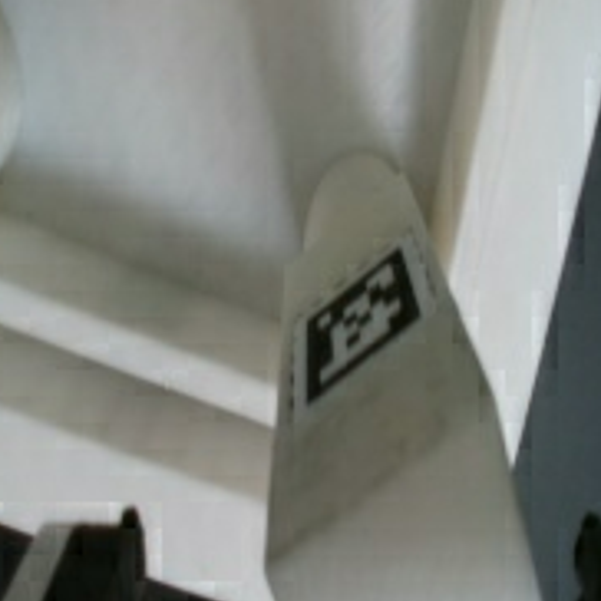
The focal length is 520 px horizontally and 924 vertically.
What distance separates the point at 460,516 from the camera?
6.1 centimetres

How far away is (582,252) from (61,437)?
0.153 m

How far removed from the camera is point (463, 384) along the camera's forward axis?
63mm

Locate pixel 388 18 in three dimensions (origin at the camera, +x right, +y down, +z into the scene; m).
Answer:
(0.024, -0.044, 0.142)

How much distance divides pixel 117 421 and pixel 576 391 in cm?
14.1

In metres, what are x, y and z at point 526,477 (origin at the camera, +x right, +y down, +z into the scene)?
(0.076, 0.033, 0.173)

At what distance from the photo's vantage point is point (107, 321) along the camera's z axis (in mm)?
139

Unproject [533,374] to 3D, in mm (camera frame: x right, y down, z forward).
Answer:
(61, 11, 134)

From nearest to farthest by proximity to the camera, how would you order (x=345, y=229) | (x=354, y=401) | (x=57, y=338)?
(x=354, y=401)
(x=345, y=229)
(x=57, y=338)

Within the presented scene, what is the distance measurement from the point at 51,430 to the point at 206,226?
0.166 ft

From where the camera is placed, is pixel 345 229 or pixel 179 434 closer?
pixel 345 229

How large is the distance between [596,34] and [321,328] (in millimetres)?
77

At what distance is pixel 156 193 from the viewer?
0.152 m

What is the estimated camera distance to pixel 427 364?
7.0 centimetres

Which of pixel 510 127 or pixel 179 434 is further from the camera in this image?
pixel 179 434

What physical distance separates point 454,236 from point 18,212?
121mm

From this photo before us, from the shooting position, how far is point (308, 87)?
0.478ft

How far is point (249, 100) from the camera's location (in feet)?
0.481

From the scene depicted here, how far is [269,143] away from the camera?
149mm

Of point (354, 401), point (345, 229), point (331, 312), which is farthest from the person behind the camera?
point (345, 229)

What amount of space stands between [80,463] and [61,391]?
1.2 centimetres

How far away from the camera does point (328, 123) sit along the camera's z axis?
0.147 m

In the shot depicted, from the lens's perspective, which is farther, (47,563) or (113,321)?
(113,321)
